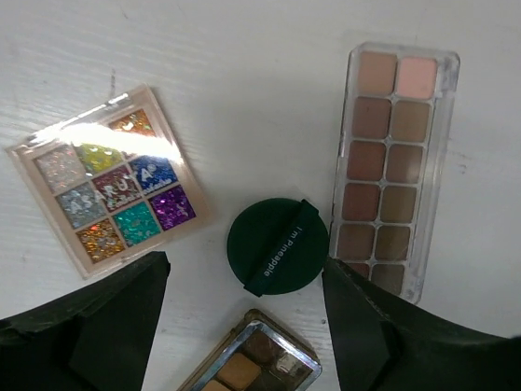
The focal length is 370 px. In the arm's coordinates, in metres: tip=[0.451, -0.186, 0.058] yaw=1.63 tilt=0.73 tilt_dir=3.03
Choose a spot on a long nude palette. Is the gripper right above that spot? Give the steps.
Long nude palette: at (392, 168)
Going straight down, the gripper lands at: (234, 243)
Gap right in the picture ≈ 0.081 m
Gap up in the picture ≈ 0.037 m
Picture right, in the arm's axes = (cos(yaw), sin(yaw)) = (cos(1.63), sin(1.63)) = (-0.059, 0.998)
Picture up, in the arm's axes = (-sin(yaw), cos(yaw)) = (-0.998, -0.059)
Move = gap right · picture right + gap up · picture up = 0.081 · (-0.059, 0.998) + 0.037 · (-0.998, -0.059) = (-0.042, 0.079) m
Target = tip + move = (0.451, -0.186) + (-0.042, 0.079) = (0.409, -0.107) m
Length of the move = √((-0.042)² + 0.079²) = 0.089 m
Lined up (within 0.02 m)? 0.089 ≥ 0.02, so no
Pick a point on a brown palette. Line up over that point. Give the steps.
Brown palette: at (234, 383)
Going straight down, the gripper lands at: (234, 243)
Gap right in the picture ≈ -0.001 m
Gap up in the picture ≈ -0.079 m
Picture right, in the arm's axes = (cos(yaw), sin(yaw)) = (cos(1.63), sin(1.63)) = (-0.059, 0.998)
Picture up, in the arm's axes = (-sin(yaw), cos(yaw)) = (-0.998, -0.059)
Move = gap right · picture right + gap up · picture up = -0.001 · (-0.059, 0.998) + (-0.079) · (-0.998, -0.059) = (0.079, 0.004) m
Target = tip + move = (0.451, -0.186) + (0.079, 0.004) = (0.530, -0.182) m
Length of the move = √(0.079² + 0.004²) = 0.079 m
Lined up before the move (within 0.02 m)? 0.079 ≥ 0.02, so no
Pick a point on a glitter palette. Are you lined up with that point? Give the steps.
Glitter palette: at (108, 191)
Going straight down, the gripper lands at: (234, 243)
Gap right in the picture ≈ -0.061 m
Gap up in the picture ≈ 0.027 m
Picture right, in the arm's axes = (cos(yaw), sin(yaw)) = (cos(1.63), sin(1.63)) = (-0.059, 0.998)
Picture up, in the arm's axes = (-sin(yaw), cos(yaw)) = (-0.998, -0.059)
Move = gap right · picture right + gap up · picture up = -0.061 · (-0.059, 0.998) + 0.027 · (-0.998, -0.059) = (-0.023, -0.062) m
Target = tip + move = (0.451, -0.186) + (-0.023, -0.062) = (0.428, -0.248) m
Length of the move = √((-0.023)² + (-0.062)²) = 0.066 m
Lined up (within 0.02 m)? 0.066 ≥ 0.02, so no
